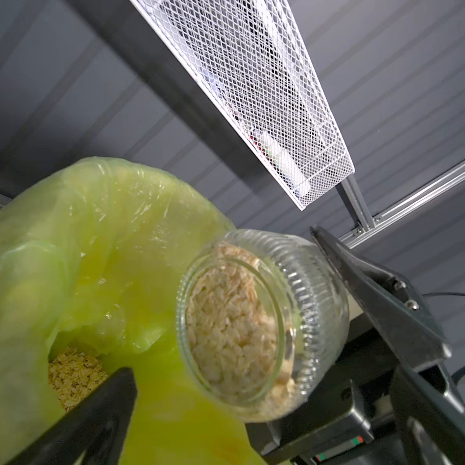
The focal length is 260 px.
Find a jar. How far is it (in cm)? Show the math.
Pixel: (263, 320)
Edges: (189, 267), (327, 369)
Apparent size = sqrt((327 - 189)**2 + (369 - 267)**2) = 172 px
Physical size ~ 7.2 cm
Depth = focal length * physical size / apparent size = 260 * 7.2 / 172 = 10.9 cm
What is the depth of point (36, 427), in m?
0.110
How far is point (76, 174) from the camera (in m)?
0.189
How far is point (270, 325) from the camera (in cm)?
9.9
